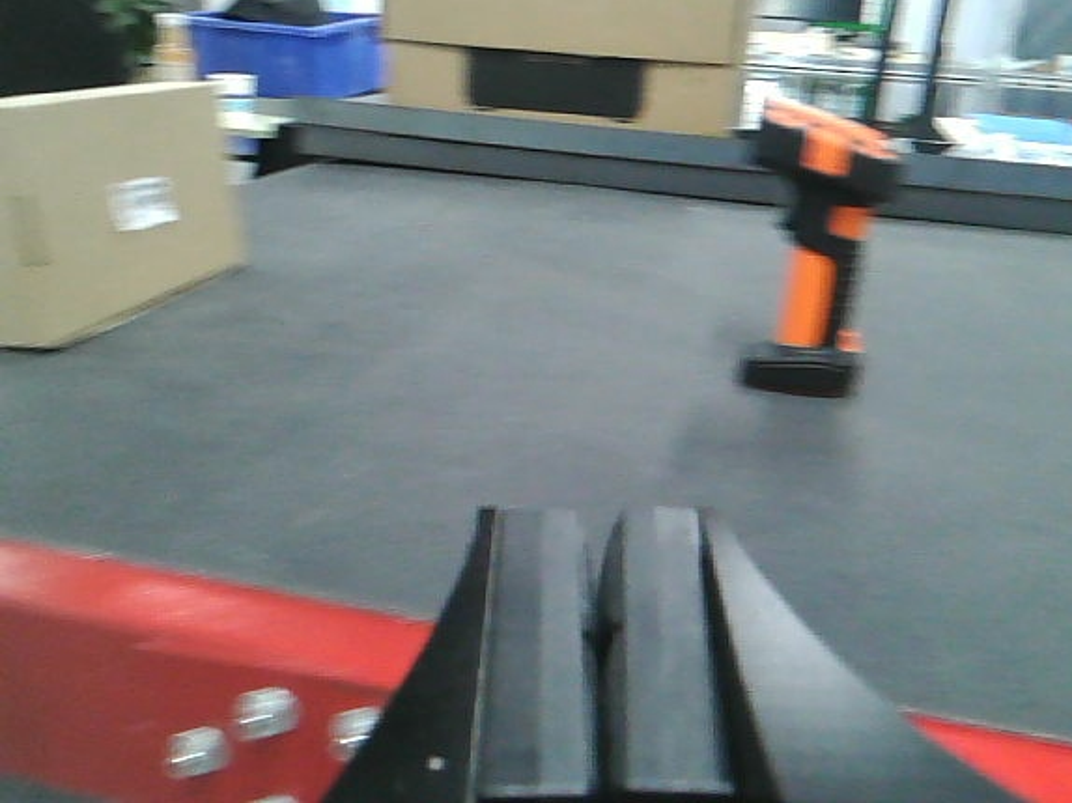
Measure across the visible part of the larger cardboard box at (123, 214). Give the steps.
Physical span ≈ 15.9 cm
Endpoints: (123, 86), (123, 318)
Apparent span = 318 − 86 = 232 px
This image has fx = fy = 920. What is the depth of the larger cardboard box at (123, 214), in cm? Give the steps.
Depth = focal length × physical span ÷ apparent span = 920 × 15.9 ÷ 232 = 63.1 cm
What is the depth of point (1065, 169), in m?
1.073
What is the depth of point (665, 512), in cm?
11.3
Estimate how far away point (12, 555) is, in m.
0.383
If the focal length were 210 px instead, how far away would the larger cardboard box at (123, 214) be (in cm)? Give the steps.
Depth = focal length × physical span ÷ apparent span = 210 × 15.9 ÷ 232 = 14.4 cm
